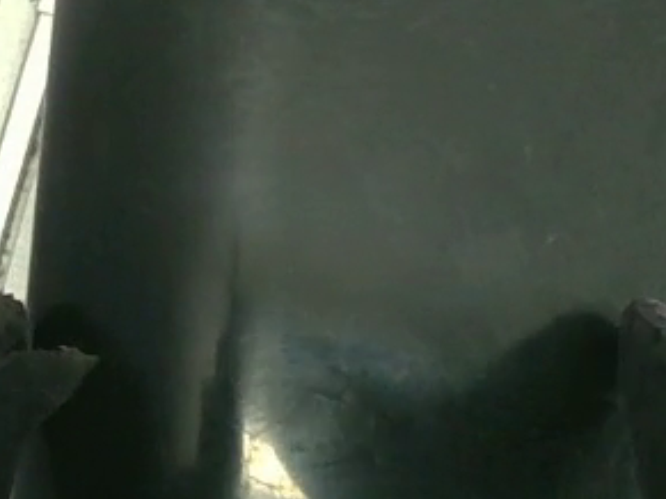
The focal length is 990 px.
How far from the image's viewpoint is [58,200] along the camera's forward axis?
14.7 cm

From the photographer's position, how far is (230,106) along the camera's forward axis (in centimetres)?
14.0

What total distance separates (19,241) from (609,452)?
22.8 cm

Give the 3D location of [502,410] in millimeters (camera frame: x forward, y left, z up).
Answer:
(141, -24, -23)

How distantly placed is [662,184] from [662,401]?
1.57 inches

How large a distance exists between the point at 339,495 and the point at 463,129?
0.182ft

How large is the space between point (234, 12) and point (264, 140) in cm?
2.0

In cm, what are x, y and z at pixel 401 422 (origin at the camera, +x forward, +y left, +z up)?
(13.8, -1.0, -2.4)

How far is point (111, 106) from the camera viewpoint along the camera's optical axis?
0.472ft

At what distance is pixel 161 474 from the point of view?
0.132 m

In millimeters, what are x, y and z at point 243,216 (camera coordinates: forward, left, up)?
(138, 12, 5)

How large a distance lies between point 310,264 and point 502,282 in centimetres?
2.8

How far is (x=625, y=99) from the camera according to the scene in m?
0.154

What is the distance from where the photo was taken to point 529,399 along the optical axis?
0.142 meters

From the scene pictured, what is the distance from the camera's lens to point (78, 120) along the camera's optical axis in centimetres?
14.7

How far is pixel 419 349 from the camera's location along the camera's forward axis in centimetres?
14.0

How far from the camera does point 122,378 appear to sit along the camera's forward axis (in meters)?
0.136

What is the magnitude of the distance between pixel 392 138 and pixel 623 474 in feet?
0.193
